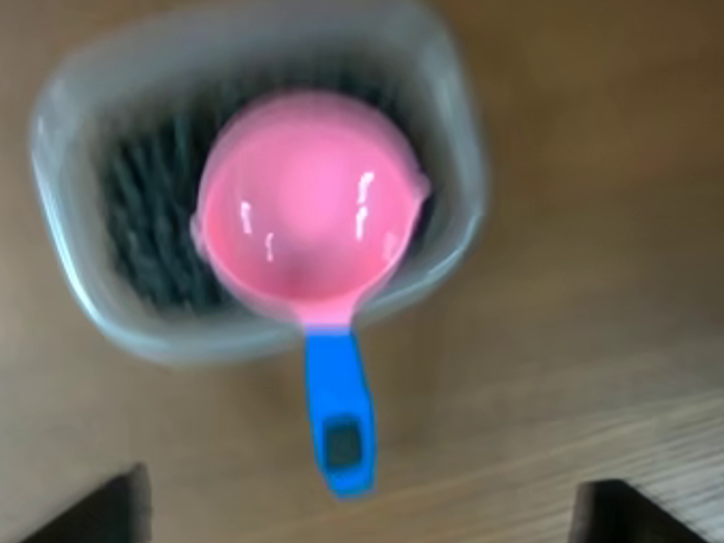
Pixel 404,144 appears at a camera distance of 10.1 inches.
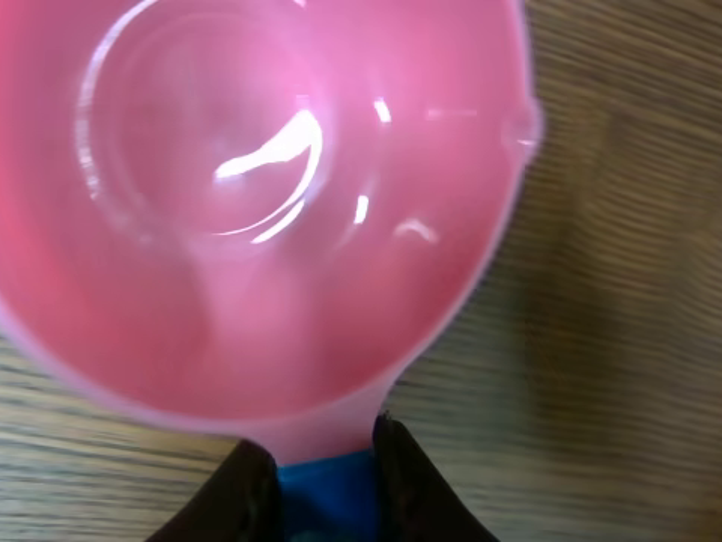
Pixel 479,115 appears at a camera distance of 3.8 inches.
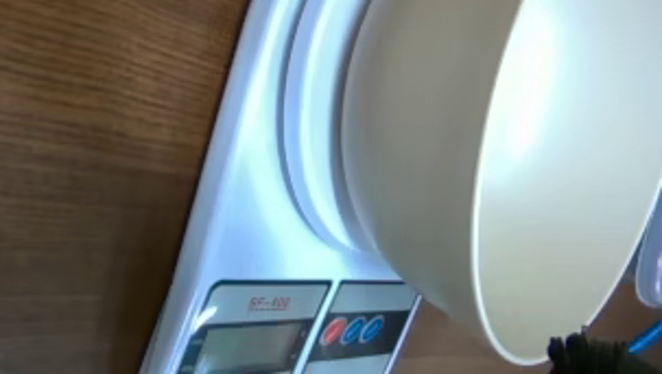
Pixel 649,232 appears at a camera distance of 18.3 inches.
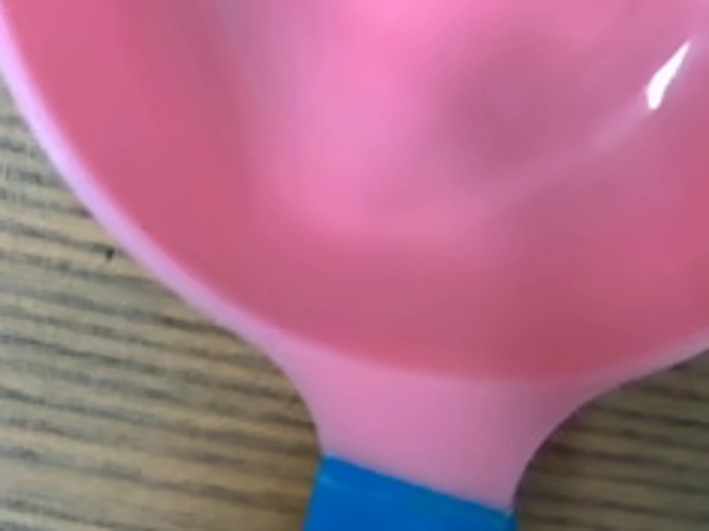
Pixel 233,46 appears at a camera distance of 3.7 inches.
